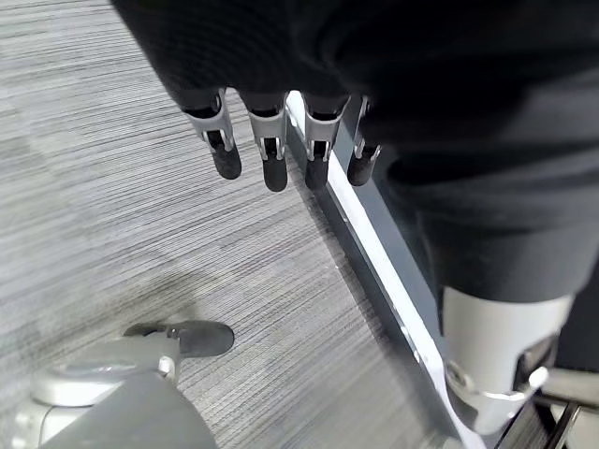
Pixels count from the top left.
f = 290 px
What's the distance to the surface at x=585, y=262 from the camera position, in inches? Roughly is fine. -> 2
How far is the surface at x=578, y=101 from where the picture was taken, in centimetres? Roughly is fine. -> 4
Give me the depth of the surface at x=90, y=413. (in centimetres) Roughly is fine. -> 19
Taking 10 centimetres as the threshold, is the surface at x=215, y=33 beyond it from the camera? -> no
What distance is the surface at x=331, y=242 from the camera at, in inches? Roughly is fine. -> 26
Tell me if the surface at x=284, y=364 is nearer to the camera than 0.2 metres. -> no
